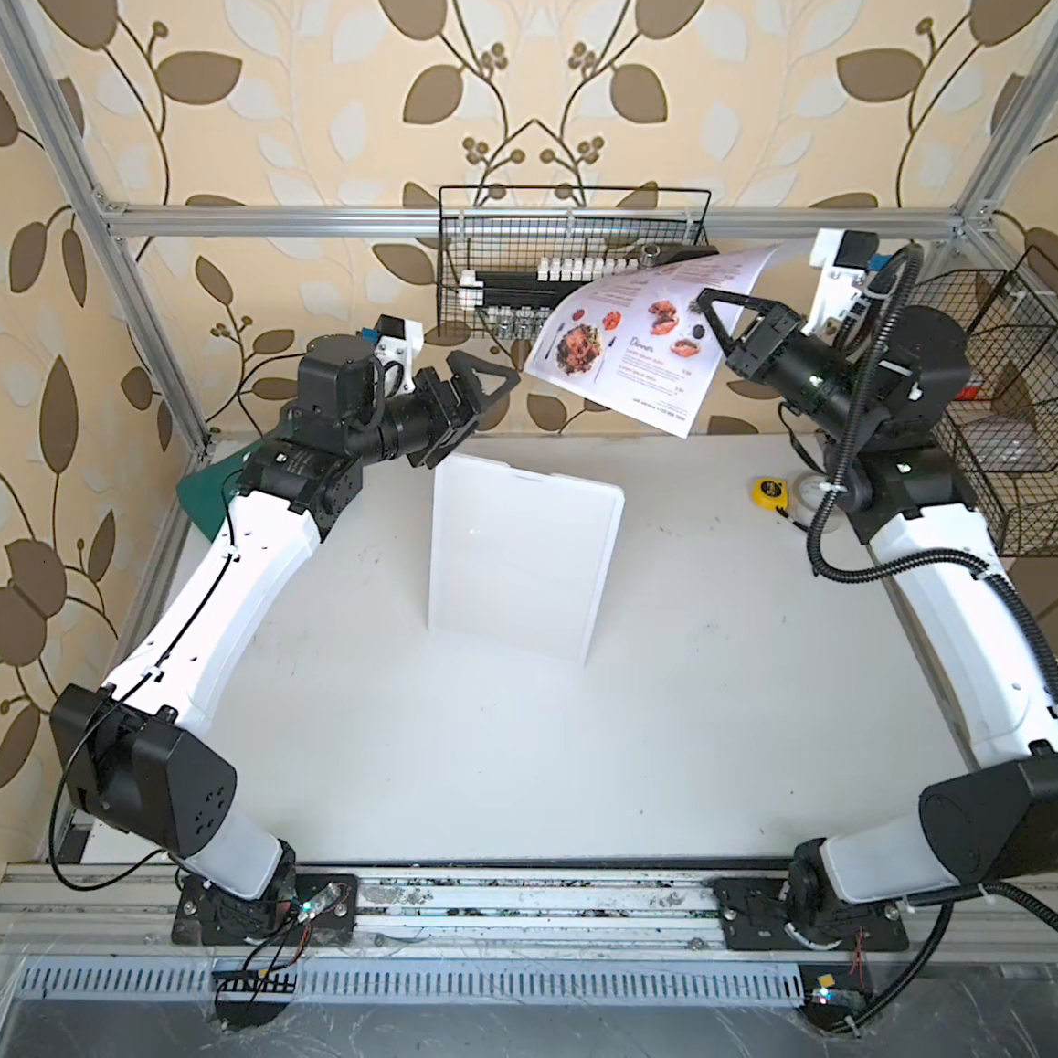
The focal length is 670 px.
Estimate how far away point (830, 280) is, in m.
0.575
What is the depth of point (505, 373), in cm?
66.5
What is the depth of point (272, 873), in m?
0.652
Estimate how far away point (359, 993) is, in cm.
71.2
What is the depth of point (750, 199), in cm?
92.2
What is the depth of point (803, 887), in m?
0.669
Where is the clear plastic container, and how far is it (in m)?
(996, 446), 0.739 m
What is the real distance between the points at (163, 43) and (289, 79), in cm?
14.6
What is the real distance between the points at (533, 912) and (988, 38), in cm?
113.3
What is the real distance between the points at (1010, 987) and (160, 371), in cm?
137.9
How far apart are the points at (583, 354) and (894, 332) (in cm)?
29.9
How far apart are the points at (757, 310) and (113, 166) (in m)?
0.844
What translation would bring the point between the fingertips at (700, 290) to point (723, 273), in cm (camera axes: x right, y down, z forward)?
2.2, -1.6, -0.1
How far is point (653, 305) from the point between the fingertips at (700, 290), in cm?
5.0
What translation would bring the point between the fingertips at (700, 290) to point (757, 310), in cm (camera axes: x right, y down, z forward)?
3.8, 3.0, -4.1
